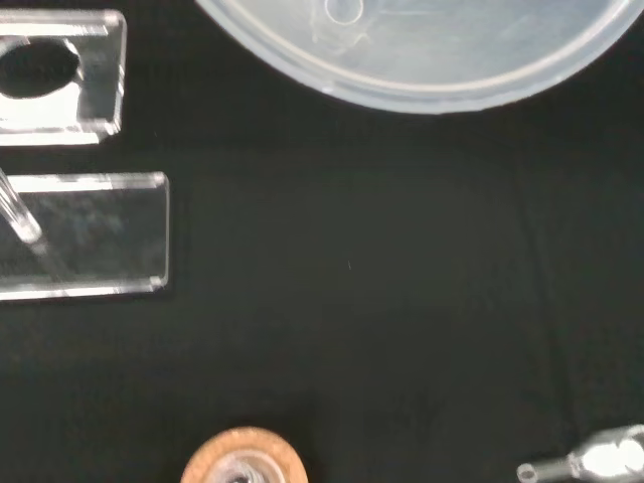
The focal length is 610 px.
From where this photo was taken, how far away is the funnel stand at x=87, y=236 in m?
0.468 metres

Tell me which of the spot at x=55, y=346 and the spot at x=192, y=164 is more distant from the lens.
the spot at x=192, y=164

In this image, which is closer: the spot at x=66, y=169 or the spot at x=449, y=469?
the spot at x=449, y=469

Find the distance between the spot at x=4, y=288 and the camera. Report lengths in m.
0.445 metres

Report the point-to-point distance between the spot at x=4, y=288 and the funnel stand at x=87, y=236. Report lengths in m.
0.066 metres

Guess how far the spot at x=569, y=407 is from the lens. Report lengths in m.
0.452 metres

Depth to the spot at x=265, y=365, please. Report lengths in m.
0.442 metres

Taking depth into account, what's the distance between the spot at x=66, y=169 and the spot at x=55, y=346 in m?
0.146 metres

